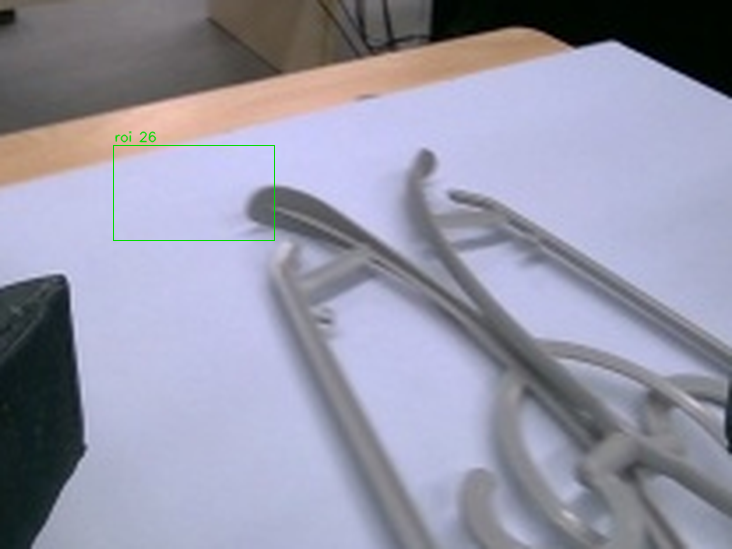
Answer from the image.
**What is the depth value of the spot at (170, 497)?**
From the viewpoint of this photo, the spot at (170, 497) is 28.8 cm away.

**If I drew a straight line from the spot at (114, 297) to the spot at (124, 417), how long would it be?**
As the crow flies, the spot at (114, 297) to the spot at (124, 417) is 7.6 cm.

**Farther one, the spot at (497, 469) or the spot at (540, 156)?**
As for the spot at (497, 469) and the spot at (540, 156), the farther away is the spot at (540, 156).

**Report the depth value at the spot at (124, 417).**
The depth of the spot at (124, 417) is 31.5 cm.

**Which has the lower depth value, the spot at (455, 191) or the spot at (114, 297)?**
For the spot at (455, 191) versus the spot at (114, 297), closer to the camera is the spot at (114, 297).

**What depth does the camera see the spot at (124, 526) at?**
In this image, the depth of the spot at (124, 526) is roughly 27.7 cm.

